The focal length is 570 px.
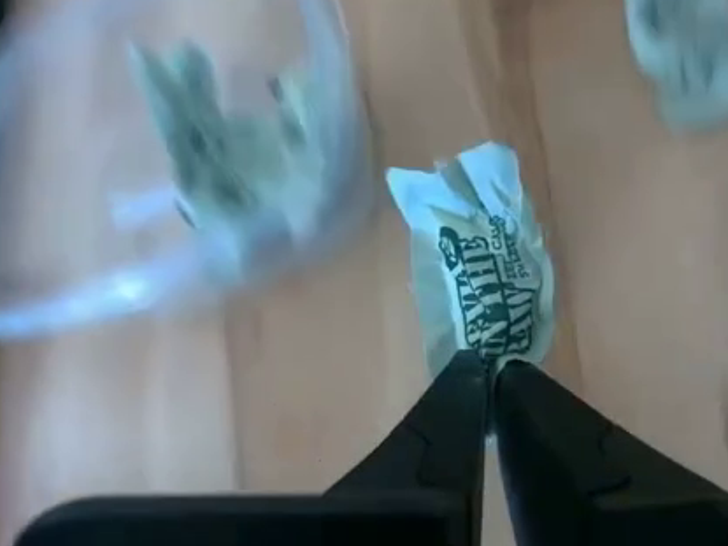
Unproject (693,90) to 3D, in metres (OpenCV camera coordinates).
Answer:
(0.089, -0.049, 0.142)

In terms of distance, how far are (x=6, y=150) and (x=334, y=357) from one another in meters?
0.198

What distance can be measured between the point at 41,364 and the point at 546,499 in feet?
0.723

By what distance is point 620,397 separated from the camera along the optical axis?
137mm

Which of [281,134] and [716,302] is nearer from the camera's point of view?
[716,302]

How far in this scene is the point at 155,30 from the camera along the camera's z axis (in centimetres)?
25.1

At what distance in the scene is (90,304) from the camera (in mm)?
229

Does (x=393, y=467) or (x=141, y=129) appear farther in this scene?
(x=141, y=129)

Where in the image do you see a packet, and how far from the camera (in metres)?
[478, 283], 0.116 metres

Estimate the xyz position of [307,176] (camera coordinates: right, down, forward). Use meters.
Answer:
(-0.017, -0.030, 0.182)

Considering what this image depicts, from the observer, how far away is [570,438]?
0.068m

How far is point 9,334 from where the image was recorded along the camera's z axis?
246 mm

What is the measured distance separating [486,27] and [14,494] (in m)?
0.236

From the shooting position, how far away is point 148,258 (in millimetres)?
222

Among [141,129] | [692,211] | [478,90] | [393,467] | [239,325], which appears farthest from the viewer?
[141,129]

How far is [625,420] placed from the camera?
13.5cm

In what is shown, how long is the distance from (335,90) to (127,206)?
0.319ft

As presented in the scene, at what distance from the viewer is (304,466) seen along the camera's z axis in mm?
173
